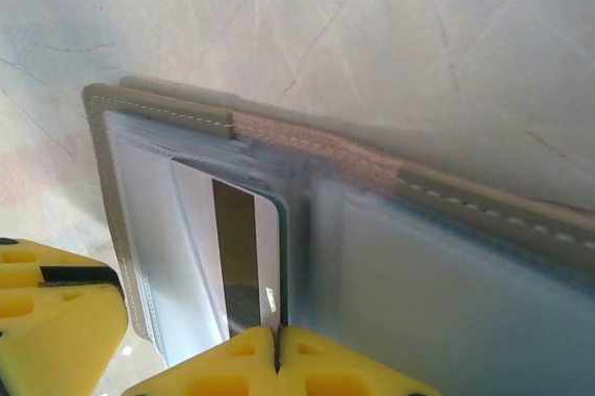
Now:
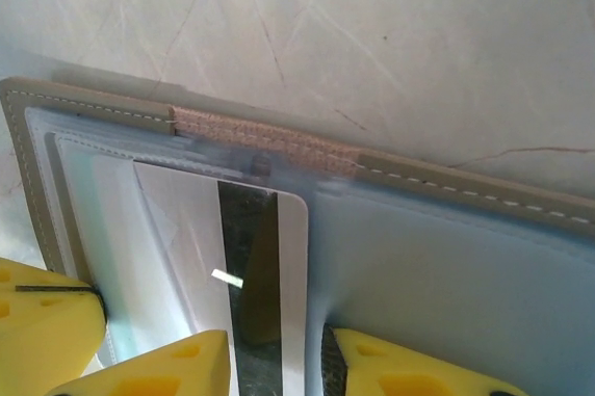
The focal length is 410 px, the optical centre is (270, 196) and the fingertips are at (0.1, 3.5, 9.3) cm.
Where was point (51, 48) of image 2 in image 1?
[170, 41]
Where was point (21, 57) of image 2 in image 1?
[136, 49]
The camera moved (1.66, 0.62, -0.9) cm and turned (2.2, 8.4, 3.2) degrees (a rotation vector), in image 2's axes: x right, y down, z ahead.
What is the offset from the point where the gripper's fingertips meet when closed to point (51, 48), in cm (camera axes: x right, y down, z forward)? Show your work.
Match in image 1: (170, 41)
Lens distortion: small
Corrected for the turn = (170, 41) rotated by (-2.2, -8.4, -3.2) degrees = (97, 59)
Shift in x = 97 − 51 = 46 px
Pixels from centre = 97 − 270 = -173 px
Depth = (focal length × move right − pixels from centre × move ahead) ÷ shift = (410 × 1.66 − (-173) × (-0.9)) ÷ 46 = (680.6 − 155.7) ÷ 46 = 524.9 ÷ 46 = 11.4 cm
Right of the camera = (x − centre x) × depth ÷ focal length = (51 − 270) × 11.4 ÷ 410 = -6.1 cm
Down from the camera = (y − centre y) × depth ÷ focal length = (48 − 196) × 11.4 ÷ 410 = -4.1 cm
Offset = (right, down, depth) − fingertips = (-6.1, -4.1, 11.4) − (0.1, 3.5, 9.3) = (-6.2, -7.6, 2.1) cm
If I closed now, would that point be between the fingertips? no
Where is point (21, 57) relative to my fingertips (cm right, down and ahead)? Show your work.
Match in image 1: (136, 49)
Lens distortion: small
Corrected for the turn = (136, 49) rotated by (-2.2, -8.4, -3.2) degrees = (60, 68)
Shift in x = 60 − 21 = 39 px
Pixels from centre = 60 − 270 = -210 px
Depth = (focal length × move right − pixels from centre × move ahead) ÷ shift = (410 × 1.66 − (-210) × (-0.9)) ÷ 39 = (680.6 − 189) ÷ 39 = 491.6 ÷ 39 = 12.6 cm
Right of the camera ≈ -7.8 cm
Down from the camera ≈ -4.3 cm
Offset = (right, down, depth) − fingertips = (-7.8, -4.3, 12.6) − (0.1, 3.5, 9.3) = (-7.9, -7.8, 3.3) cm
If I closed now, would that point be between the fingertips? no
